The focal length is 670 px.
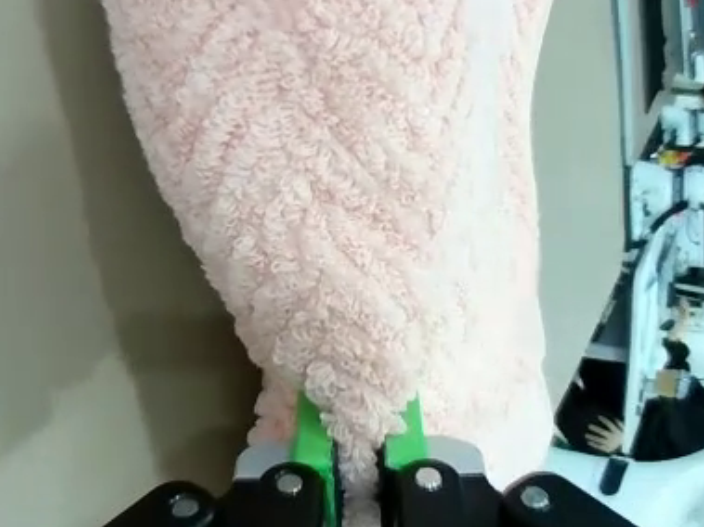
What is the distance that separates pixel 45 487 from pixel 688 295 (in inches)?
201.56

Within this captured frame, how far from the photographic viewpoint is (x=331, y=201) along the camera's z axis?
0.383ft

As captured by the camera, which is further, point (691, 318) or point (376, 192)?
point (691, 318)

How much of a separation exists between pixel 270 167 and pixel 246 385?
0.111 meters

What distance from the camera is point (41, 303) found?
5.60 inches

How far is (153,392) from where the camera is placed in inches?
6.86

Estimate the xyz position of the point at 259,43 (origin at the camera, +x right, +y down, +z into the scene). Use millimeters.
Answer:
(-16, -37, 110)

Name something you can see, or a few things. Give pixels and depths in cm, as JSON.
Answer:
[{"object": "towel", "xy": [329, 115], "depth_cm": 11.4}]

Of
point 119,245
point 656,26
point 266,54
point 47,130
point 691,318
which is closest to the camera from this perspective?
point 266,54

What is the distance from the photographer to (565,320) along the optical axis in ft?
1.831

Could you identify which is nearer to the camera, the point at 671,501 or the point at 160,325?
the point at 160,325

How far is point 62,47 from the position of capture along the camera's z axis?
0.454ft

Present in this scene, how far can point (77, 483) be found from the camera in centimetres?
15.3

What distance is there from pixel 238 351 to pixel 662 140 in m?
2.273

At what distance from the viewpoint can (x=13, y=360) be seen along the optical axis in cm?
13.7

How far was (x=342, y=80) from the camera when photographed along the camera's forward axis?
4.43 inches

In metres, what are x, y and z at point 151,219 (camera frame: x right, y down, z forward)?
(-0.052, -0.011, 0.169)
